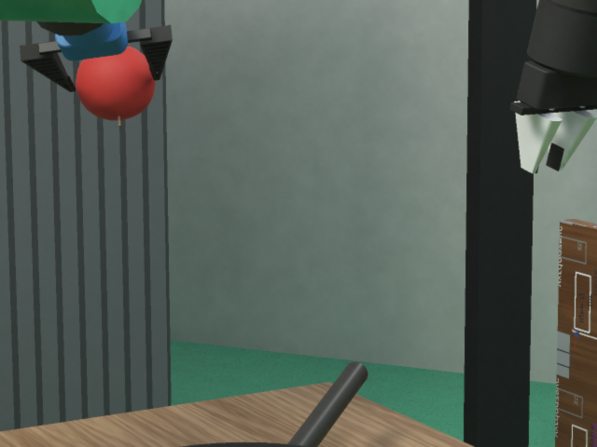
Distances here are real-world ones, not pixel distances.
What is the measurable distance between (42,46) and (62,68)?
0.050 meters

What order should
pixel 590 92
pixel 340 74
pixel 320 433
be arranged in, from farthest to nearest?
pixel 340 74, pixel 320 433, pixel 590 92

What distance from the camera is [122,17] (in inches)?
58.99

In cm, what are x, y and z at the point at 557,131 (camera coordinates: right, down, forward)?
(19.8, -7.0, 139.0)

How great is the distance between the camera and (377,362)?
4.548m

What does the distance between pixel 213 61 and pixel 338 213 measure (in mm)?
506

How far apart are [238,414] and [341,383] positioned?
0.179 m

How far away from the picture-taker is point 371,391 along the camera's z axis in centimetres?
428.6

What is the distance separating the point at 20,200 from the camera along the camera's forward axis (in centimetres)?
262.0

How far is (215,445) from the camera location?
149.5 cm

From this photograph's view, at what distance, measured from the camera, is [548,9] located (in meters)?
1.326

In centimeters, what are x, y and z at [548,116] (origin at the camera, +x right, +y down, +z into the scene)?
(18.6, -7.9, 134.9)

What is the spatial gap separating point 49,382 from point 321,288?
194.5cm

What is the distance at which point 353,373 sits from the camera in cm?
161.8

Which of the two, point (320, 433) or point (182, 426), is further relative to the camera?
point (182, 426)

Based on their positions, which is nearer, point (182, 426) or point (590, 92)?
point (590, 92)

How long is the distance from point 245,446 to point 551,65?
41.2 centimetres

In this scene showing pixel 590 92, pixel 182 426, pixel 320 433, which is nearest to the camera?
pixel 590 92

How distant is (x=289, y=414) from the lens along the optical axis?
1.743 metres

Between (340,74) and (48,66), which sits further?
(340,74)

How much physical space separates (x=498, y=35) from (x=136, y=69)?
5.175 ft

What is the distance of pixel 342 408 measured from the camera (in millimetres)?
1575

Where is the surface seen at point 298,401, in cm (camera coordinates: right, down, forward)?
(0.0, 17.6, 178.9)
